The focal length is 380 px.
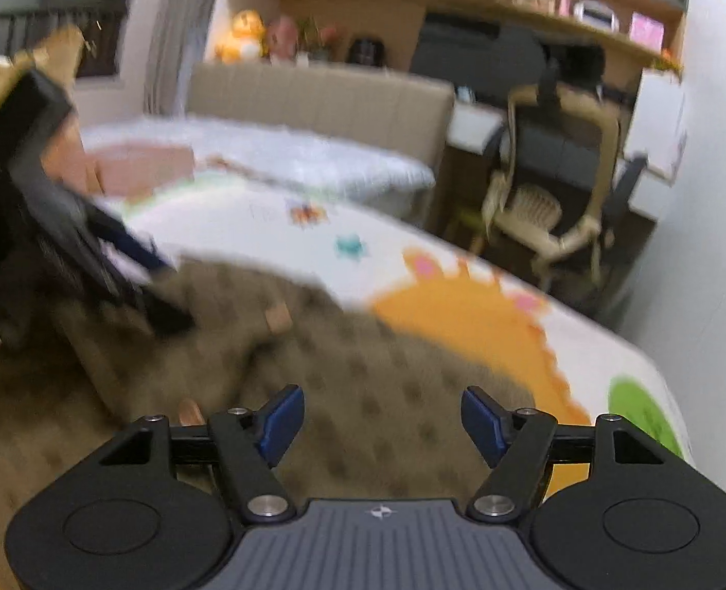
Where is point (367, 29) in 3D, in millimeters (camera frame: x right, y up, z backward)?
(1, 1508, -1801)

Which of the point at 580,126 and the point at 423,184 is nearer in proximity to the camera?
the point at 580,126

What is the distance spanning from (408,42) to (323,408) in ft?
6.958

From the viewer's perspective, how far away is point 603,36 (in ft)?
4.044

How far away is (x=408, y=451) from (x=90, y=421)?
184mm

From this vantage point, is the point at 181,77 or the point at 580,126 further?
the point at 181,77

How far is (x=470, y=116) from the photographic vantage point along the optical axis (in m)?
1.366

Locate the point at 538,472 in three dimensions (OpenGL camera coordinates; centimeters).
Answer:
(3.4, -3.5, -6.3)

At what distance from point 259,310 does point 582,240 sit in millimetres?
1089

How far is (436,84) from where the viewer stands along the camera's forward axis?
1.338 metres

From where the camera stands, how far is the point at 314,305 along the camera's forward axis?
24.3 centimetres

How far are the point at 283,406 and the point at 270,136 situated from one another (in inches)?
57.90

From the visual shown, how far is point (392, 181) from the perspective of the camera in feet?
3.576

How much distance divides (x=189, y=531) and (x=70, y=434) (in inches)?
7.50

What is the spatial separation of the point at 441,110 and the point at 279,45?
128.5cm

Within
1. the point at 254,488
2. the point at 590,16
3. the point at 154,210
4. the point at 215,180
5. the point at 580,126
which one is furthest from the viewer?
the point at 590,16

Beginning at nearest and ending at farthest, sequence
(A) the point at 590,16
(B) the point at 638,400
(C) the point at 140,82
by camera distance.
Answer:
(B) the point at 638,400 < (A) the point at 590,16 < (C) the point at 140,82

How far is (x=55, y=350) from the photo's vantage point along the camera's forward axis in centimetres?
19.4

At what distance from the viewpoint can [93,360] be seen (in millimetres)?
175

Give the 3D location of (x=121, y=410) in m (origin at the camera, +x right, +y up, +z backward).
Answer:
(-0.135, -0.062, -0.175)

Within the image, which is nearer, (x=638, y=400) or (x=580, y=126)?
(x=638, y=400)

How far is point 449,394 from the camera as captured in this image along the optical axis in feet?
0.684

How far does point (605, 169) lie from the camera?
36.16 inches
